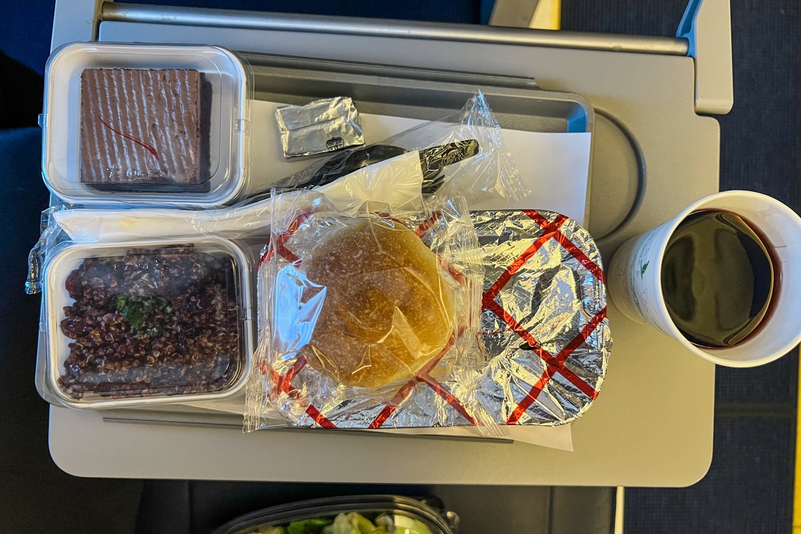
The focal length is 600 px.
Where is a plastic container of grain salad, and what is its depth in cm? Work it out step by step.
Location: (146, 322)
Endpoints: (42, 336), (252, 308)
Apparent size = sqrt((252 - 42)^2 + (336 - 308)^2) = 212 px
Real size ≈ 11.8 cm
Depth = focal length * real size / apparent size = 600 * 11.8 / 212 = 33.4 cm
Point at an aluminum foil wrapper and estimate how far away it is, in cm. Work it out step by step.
Location: (514, 340)
Endpoints: (300, 426), (603, 282)
Apparent size = sqrt((603 - 300)^2 + (426 - 282)^2) = 335 px
Real size ≈ 18.1 cm
Depth = focal length * real size / apparent size = 600 * 18.1 / 335 = 32.4 cm
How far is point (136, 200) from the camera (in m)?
0.33
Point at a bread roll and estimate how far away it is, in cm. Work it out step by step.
Location: (376, 304)
Endpoints: (376, 217), (376, 385)
Apparent size = 385 - 217 = 168 px
Real size ≈ 8.1 cm
Depth = focal length * real size / apparent size = 600 * 8.1 / 168 = 28.9 cm
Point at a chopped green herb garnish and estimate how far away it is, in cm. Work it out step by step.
Location: (142, 313)
Endpoints: (117, 308), (171, 312)
Apparent size = sqrt((171 - 117)^2 + (312 - 308)^2) = 54 px
Real size ≈ 3.0 cm
Depth = focal length * real size / apparent size = 600 * 3.0 / 54 = 33.3 cm
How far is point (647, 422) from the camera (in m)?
0.36
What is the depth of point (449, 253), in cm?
31.2
